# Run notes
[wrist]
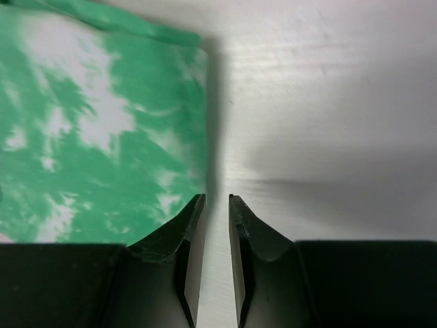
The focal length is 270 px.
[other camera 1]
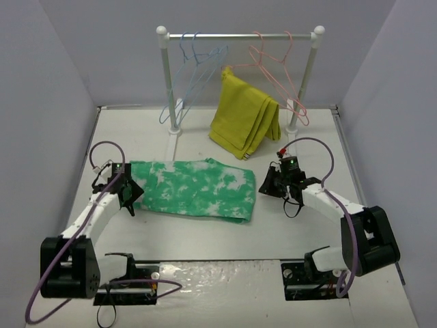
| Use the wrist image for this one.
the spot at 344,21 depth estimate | 12.9 centimeters |
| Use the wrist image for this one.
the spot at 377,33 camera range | 12.4 centimeters |
